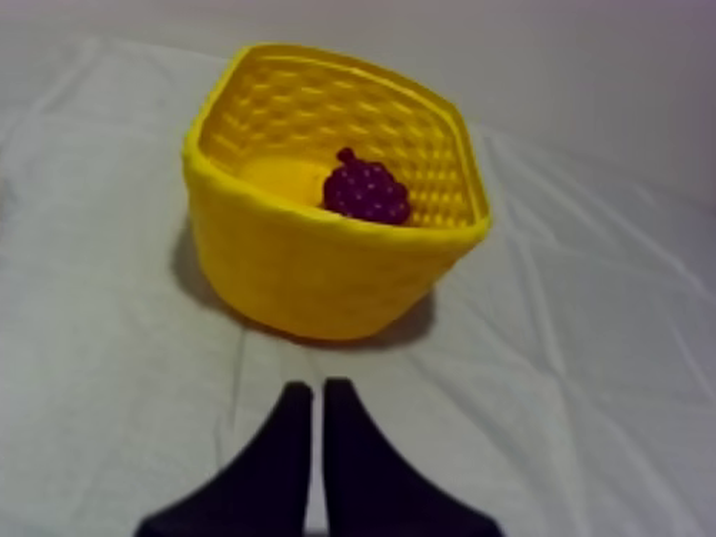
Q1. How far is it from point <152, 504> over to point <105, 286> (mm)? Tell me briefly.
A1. Best guess: 147 mm.

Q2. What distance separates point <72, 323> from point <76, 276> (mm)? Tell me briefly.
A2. They're about 39 mm apart.

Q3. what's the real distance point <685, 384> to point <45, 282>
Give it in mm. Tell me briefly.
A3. My estimate is 520 mm.

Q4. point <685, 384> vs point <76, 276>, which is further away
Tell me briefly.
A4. I think point <685, 384>.

